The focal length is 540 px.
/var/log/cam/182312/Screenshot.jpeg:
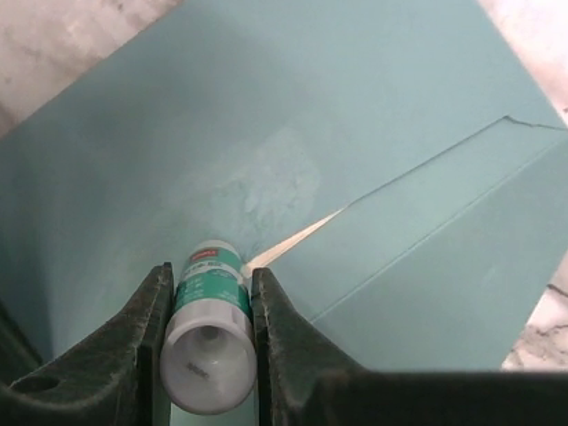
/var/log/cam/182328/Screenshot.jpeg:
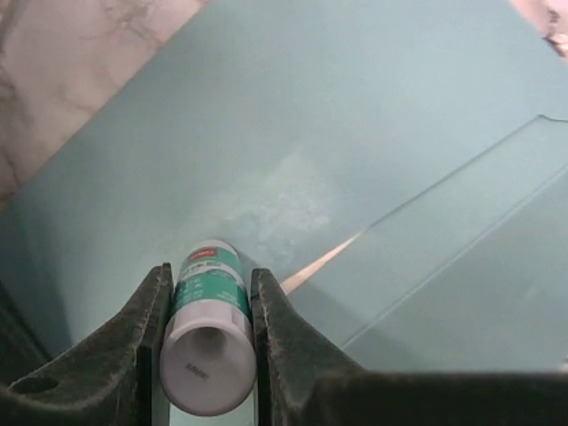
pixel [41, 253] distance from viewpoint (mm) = 181
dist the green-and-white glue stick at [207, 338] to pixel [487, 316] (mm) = 100
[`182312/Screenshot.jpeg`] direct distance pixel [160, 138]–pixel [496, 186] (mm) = 113
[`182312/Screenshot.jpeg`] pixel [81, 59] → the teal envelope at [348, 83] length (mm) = 89
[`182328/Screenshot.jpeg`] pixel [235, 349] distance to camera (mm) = 106
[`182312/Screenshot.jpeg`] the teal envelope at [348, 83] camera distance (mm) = 181
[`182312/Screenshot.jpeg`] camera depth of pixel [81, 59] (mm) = 176
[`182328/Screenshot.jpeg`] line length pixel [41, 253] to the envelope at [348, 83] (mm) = 117
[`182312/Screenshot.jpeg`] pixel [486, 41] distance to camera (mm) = 184
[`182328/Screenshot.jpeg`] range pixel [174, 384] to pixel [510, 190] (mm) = 115
